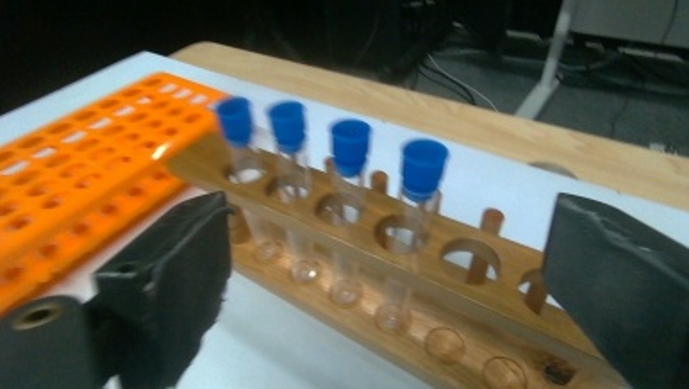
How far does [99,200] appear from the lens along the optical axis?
25.9 cm

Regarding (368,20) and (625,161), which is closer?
(625,161)

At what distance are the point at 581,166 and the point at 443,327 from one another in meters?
0.224

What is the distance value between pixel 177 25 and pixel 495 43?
1195mm

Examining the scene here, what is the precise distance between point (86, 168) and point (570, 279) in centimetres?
30.6

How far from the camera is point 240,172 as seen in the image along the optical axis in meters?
0.190

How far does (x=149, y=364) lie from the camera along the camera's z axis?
0.207 feet

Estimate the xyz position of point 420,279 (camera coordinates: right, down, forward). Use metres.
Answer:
(0.029, 0.032, 0.147)

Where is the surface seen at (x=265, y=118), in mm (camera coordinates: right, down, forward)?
(-81, -78, 397)

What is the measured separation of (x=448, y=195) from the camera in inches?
11.66

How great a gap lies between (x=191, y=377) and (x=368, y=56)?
1523 mm

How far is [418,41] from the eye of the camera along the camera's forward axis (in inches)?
69.44

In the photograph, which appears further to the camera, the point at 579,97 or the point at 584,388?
the point at 579,97

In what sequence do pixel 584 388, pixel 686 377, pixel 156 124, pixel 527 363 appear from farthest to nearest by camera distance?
pixel 156 124, pixel 527 363, pixel 584 388, pixel 686 377

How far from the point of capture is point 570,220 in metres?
0.082

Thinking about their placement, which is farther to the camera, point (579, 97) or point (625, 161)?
point (579, 97)

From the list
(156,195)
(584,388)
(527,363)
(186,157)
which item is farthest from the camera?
(156,195)

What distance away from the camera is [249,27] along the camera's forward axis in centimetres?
153.0

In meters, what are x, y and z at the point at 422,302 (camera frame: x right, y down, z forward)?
(0.043, 0.060, 0.216)

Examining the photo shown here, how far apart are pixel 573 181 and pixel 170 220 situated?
305 mm

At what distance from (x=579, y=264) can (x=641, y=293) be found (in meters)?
0.015

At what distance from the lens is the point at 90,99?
0.463 metres

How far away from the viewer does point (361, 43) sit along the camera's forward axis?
153.3 centimetres
